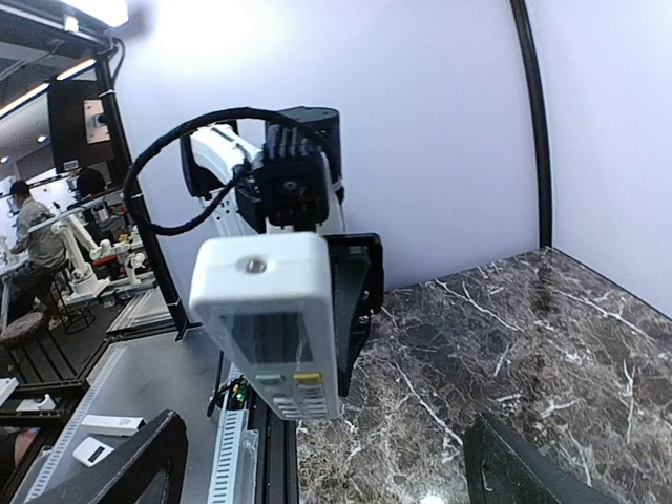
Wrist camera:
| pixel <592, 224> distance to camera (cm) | 69.4 |
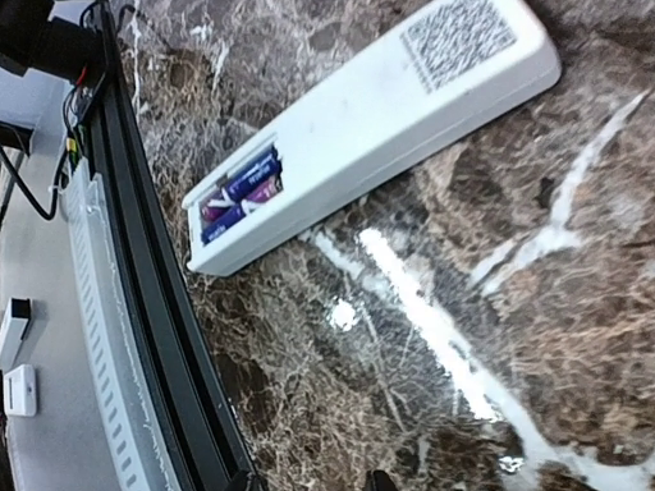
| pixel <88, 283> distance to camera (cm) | 28.7 |
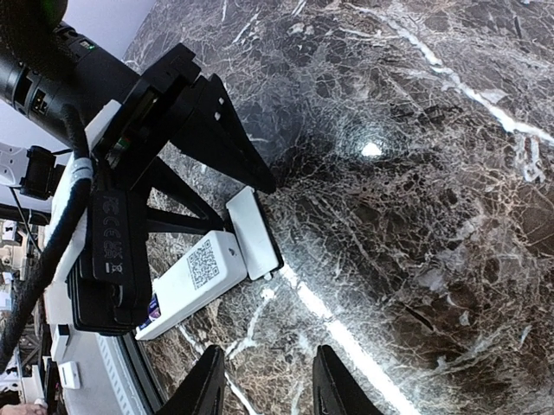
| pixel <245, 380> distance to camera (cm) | 17.8 |
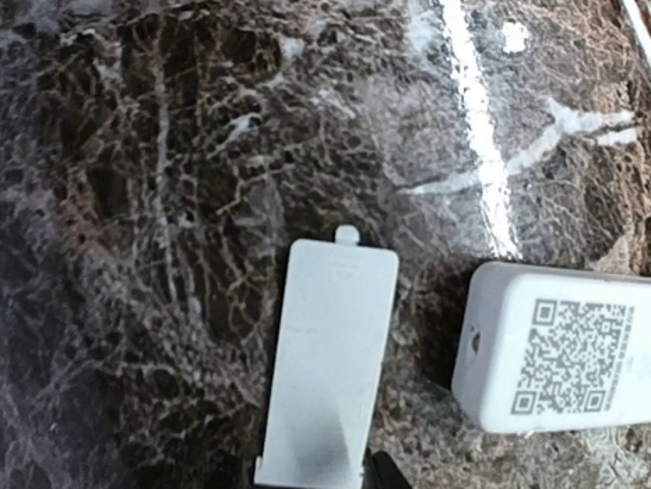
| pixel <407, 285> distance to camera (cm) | 10.9 |
